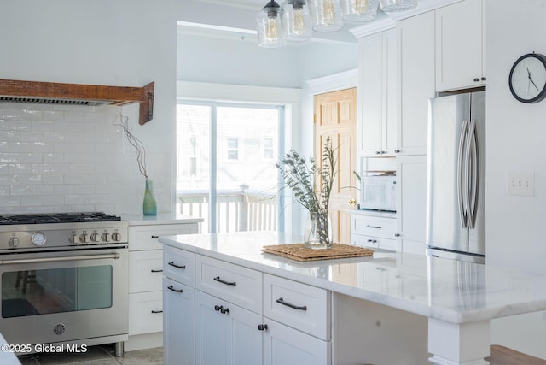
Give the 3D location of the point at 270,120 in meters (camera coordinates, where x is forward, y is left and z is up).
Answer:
(7.41, 0.03, 0.76)

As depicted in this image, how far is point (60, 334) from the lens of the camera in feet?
13.3

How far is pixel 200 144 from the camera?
6965 mm

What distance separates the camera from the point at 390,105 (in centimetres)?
538

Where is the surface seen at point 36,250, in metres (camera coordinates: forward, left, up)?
(3.96, 1.55, -0.44)

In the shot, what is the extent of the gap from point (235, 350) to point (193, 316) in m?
0.47

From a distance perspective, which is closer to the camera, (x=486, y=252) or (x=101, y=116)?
(x=486, y=252)

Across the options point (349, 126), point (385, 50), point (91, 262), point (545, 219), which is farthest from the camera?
point (349, 126)

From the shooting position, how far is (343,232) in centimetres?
668

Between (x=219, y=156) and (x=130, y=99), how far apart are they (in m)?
2.78

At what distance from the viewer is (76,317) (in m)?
4.11

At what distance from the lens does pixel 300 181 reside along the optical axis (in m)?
2.64

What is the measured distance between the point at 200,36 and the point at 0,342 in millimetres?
5574

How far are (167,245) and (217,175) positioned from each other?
378cm

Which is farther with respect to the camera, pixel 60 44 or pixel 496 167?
pixel 60 44

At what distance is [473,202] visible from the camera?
3.94 metres

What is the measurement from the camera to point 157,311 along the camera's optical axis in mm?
4406

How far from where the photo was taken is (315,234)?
105 inches

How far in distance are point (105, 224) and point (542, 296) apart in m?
3.08

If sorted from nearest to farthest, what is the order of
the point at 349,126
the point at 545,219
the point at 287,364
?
the point at 287,364 < the point at 545,219 < the point at 349,126

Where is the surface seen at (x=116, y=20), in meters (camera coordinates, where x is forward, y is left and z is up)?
(4.86, 1.25, 1.30)

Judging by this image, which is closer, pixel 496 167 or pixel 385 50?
pixel 496 167

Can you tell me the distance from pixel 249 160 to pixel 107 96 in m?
3.14
